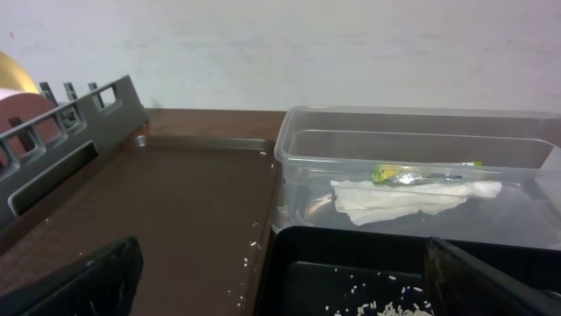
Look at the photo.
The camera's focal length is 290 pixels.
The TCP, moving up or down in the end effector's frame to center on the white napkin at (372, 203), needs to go 11.2 cm down.
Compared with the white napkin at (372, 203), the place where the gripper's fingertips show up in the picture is lower.
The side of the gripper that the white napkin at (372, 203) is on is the right.
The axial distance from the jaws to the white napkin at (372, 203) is 20.2 cm.
